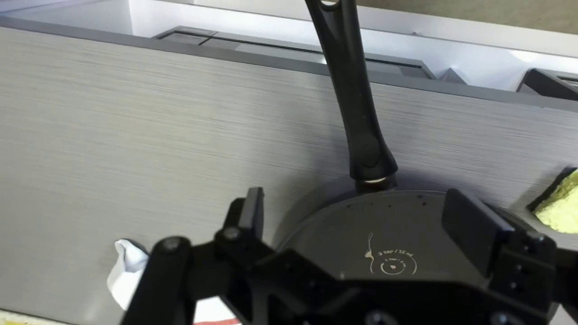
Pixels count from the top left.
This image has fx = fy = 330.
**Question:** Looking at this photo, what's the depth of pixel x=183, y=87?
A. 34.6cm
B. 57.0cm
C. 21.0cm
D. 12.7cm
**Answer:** A.

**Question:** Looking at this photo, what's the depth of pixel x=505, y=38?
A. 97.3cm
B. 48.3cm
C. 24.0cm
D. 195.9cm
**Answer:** A.

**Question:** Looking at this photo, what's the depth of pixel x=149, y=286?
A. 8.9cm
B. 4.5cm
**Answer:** A.

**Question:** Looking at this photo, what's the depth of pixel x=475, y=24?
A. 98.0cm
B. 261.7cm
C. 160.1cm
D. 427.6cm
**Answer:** A.

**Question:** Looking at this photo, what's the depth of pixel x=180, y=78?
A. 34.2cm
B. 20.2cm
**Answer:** A.

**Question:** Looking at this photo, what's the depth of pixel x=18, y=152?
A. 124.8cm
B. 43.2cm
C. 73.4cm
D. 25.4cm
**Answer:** B.

